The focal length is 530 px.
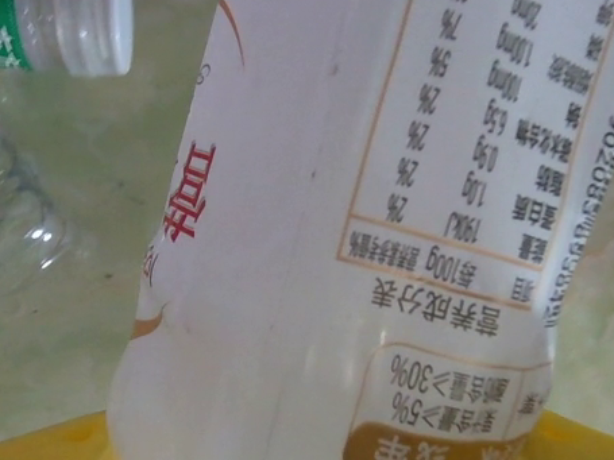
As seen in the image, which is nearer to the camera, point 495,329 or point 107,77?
point 495,329

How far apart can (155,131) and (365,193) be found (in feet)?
0.56

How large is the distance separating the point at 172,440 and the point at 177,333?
0.041 ft

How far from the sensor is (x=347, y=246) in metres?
0.06

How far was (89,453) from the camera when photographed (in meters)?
0.07

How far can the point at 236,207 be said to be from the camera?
0.199 ft

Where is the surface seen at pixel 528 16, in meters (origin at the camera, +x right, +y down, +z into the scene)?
(0.023, -0.022, 0.055)

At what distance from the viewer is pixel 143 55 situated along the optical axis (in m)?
0.21

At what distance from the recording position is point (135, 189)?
20.3 centimetres

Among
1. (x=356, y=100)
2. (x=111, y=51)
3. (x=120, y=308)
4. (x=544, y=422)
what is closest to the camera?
(x=356, y=100)

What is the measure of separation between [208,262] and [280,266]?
0.01 meters

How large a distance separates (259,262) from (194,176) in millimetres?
15

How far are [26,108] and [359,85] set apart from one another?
185 mm

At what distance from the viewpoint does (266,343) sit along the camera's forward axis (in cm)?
5.7

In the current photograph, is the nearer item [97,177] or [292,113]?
[292,113]

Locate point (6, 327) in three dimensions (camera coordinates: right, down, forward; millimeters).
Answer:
(-108, 35, 188)

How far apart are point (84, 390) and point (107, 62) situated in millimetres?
116

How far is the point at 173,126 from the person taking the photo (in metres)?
0.21

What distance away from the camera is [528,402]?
0.205ft

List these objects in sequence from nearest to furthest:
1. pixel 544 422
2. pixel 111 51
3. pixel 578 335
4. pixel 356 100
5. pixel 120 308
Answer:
1. pixel 356 100
2. pixel 544 422
3. pixel 111 51
4. pixel 120 308
5. pixel 578 335

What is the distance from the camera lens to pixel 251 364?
0.06 metres

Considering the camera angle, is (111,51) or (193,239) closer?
(193,239)

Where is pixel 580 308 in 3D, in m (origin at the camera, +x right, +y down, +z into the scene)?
(0.121, 0.035, 0.233)
